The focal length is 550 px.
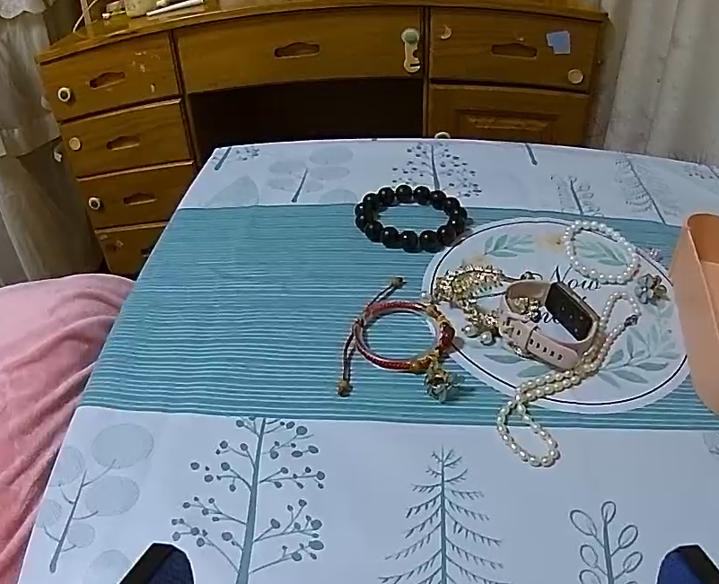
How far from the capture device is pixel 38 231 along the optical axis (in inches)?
48.28

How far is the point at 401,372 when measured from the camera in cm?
34.3

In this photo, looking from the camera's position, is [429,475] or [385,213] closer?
[429,475]

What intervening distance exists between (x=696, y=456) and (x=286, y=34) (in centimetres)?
102.3

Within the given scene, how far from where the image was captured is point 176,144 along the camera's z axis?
117.6cm

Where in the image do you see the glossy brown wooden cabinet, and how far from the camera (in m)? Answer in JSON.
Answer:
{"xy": [323, 46], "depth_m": 1.029}

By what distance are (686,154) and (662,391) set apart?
0.614 m

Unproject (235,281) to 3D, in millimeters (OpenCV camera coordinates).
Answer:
(-97, -10, 427)

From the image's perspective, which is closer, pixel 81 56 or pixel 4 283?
pixel 81 56

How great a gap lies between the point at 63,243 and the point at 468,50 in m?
1.072

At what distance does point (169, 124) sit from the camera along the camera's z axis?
1146 mm

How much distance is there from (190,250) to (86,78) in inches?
34.71

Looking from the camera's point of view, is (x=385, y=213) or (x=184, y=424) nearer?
(x=184, y=424)

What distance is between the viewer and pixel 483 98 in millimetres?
1076

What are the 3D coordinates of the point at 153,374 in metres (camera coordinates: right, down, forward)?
(-0.143, 0.052, 0.360)

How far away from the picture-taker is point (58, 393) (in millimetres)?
547

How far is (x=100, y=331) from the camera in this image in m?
0.617

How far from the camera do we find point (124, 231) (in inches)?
52.34
